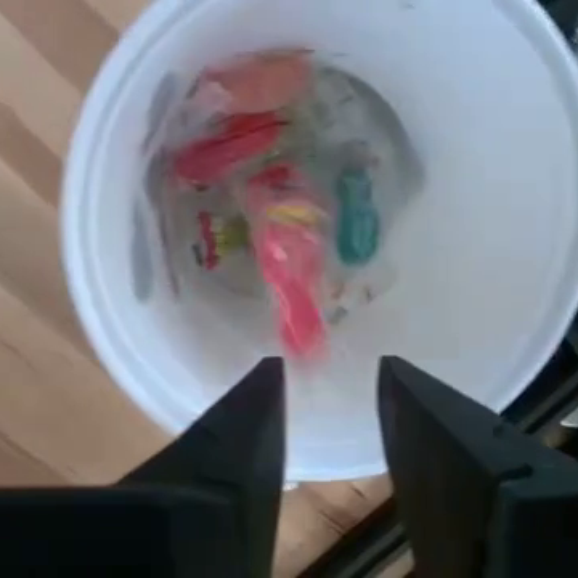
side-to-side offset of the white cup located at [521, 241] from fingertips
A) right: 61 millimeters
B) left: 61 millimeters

A)

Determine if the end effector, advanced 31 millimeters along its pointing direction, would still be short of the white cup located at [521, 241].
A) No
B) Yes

B)

